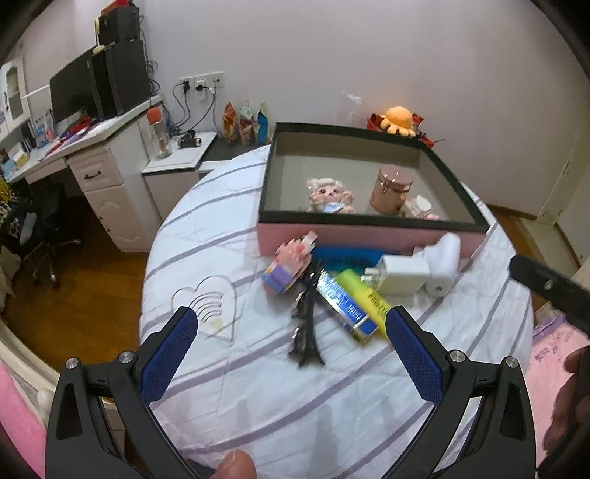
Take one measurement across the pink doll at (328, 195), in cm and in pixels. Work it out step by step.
Actual span: about 4.8 cm
Edge pixels: (309, 195), (353, 195)
Apparent span = 353 - 309 = 44 px
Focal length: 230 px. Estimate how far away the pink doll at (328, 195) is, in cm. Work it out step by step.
Distance = focal length * actual span / apparent span = 230 * 4.8 / 44 = 25.1 cm
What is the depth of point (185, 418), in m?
0.12
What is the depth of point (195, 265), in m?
0.22
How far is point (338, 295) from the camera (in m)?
0.20
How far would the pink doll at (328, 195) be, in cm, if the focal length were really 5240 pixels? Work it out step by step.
Distance = focal length * actual span / apparent span = 5240 * 4.8 / 44 = 571.6 cm
